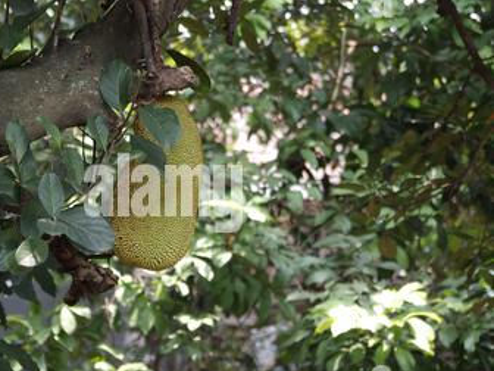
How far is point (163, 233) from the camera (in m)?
4.02
